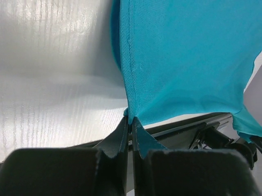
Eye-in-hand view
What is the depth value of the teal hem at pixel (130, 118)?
134 mm
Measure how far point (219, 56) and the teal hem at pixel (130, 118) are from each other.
237 mm
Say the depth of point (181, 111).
257 mm
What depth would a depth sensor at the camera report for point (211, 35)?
233 mm
